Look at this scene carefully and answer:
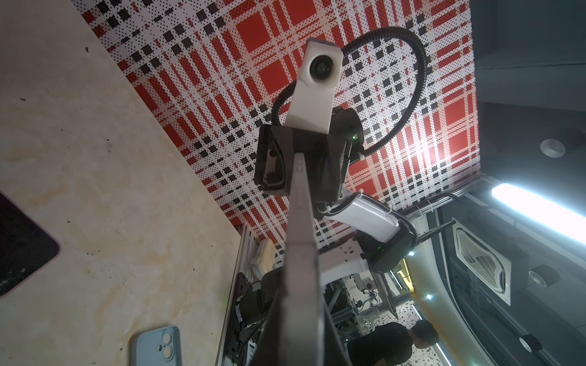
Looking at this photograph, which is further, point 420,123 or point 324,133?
point 420,123

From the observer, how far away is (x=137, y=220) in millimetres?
366

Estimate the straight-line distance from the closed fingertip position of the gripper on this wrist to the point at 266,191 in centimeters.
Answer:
12.9

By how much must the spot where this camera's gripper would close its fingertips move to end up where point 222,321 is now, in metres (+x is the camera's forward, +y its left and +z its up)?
(0.360, 0.165, -0.239)

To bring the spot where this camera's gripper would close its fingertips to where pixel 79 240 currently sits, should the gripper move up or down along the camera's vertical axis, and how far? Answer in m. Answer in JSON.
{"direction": "down", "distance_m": 0.023}

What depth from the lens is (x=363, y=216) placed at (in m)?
0.390

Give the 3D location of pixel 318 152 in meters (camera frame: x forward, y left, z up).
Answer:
(0.210, -0.021, 0.027)

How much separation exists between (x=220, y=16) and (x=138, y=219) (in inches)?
19.71

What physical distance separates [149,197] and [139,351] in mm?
245

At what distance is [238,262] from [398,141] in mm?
653

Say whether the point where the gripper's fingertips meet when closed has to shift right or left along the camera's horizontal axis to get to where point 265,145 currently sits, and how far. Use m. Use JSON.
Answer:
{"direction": "left", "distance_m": 0.034}

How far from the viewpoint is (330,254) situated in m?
0.497

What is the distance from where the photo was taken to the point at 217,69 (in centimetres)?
57.9

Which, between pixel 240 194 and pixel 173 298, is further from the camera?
pixel 240 194

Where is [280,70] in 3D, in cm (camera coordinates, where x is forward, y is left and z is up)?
(59.9, 4.9, 30.0)

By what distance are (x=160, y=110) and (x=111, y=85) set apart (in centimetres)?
15.6

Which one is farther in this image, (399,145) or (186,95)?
(399,145)

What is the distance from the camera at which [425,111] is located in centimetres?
69.7

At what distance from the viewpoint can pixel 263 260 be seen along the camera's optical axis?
27.15 inches

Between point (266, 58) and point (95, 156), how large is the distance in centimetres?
44.9

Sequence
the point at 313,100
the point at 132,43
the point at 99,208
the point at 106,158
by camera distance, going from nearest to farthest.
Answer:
the point at 313,100 → the point at 99,208 → the point at 106,158 → the point at 132,43

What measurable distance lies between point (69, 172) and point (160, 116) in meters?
0.360

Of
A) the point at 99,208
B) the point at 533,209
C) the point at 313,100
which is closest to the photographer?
the point at 313,100

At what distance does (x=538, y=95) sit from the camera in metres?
1.779

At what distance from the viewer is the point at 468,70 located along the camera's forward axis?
0.661 metres

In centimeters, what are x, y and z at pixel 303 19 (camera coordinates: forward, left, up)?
(55.7, -1.6, 40.9)

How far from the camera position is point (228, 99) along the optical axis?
613mm
